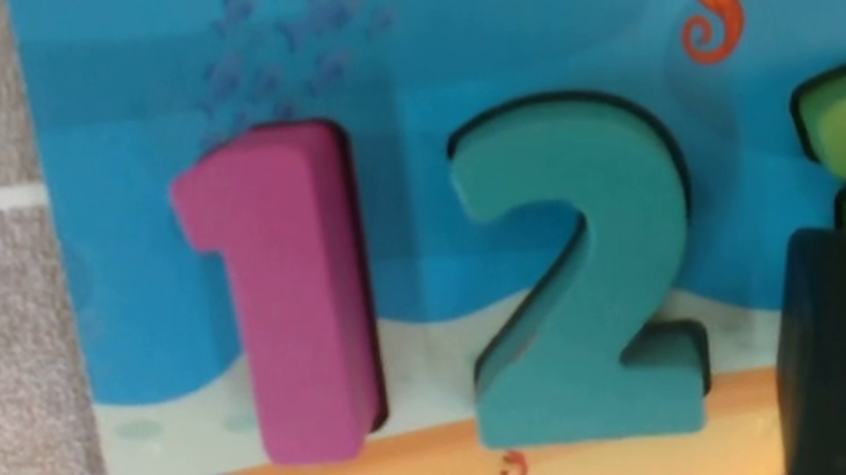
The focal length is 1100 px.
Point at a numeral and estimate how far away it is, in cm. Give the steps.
Position in the image: (577, 369)
Edges: (561, 94), (598, 437)
Size in pixels = sqrt((598 - 561)**2 + (437 - 94)**2) = 345 px
True size ~ 3.9 cm
Depth = focal length * true size / size in pixels = 1100 * 3.9 / 345 = 12.4 cm
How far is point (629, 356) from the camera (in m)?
0.124
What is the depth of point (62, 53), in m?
0.120
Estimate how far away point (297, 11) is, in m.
0.120
